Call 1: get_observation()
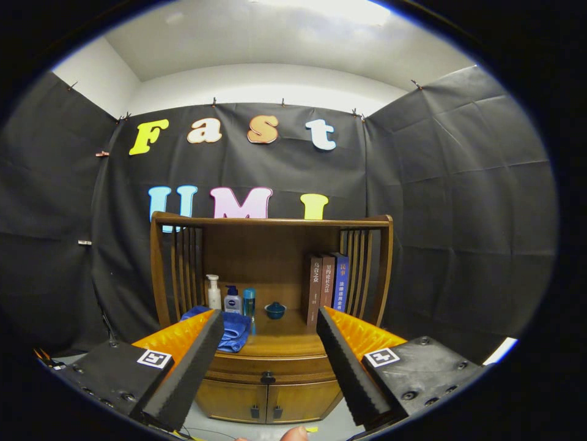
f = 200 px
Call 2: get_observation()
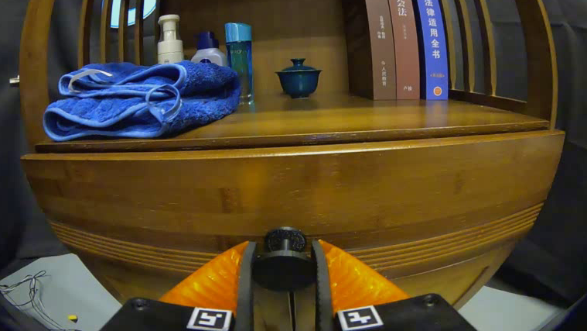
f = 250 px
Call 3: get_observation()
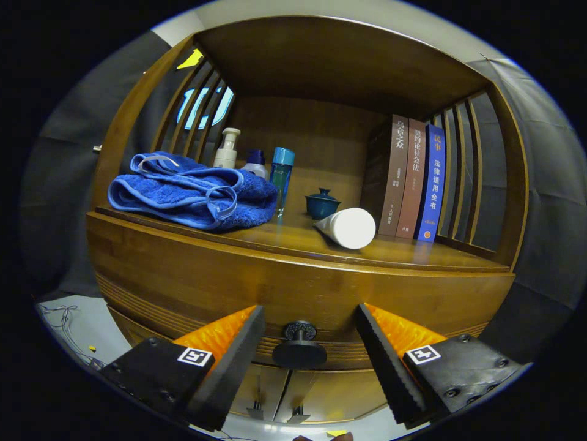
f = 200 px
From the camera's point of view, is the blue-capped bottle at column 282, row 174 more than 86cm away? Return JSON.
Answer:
{"answer": false}
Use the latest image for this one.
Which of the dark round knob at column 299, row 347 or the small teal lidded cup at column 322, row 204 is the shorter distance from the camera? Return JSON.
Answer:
{"answer": "dark round knob"}
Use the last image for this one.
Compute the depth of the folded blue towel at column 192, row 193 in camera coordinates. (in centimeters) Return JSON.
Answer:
{"answer_cm": 16.1}
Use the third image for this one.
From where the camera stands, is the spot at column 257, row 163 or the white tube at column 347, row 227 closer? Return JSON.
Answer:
{"answer": "white tube at column 347, row 227"}
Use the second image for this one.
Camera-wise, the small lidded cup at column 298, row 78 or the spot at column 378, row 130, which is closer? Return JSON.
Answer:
{"answer": "spot at column 378, row 130"}
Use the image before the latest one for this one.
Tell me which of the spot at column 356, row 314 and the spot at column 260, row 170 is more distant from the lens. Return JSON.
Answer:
{"answer": "spot at column 260, row 170"}
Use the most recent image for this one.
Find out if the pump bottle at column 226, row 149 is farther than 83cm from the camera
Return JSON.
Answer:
{"answer": false}
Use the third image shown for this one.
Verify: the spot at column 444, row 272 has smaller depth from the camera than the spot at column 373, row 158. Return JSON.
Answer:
{"answer": true}
